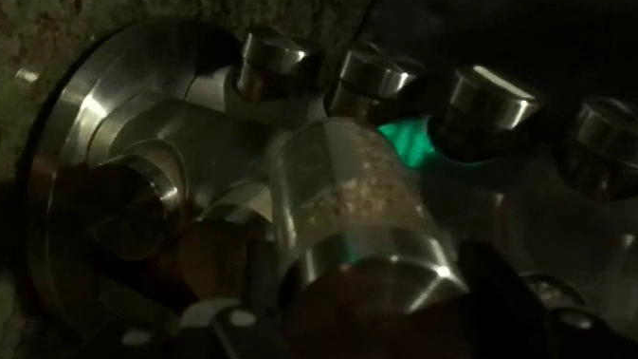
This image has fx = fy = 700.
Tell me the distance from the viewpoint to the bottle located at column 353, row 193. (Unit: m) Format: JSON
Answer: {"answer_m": 0.171}
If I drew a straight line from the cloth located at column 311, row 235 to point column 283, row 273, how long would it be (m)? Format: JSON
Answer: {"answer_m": null}
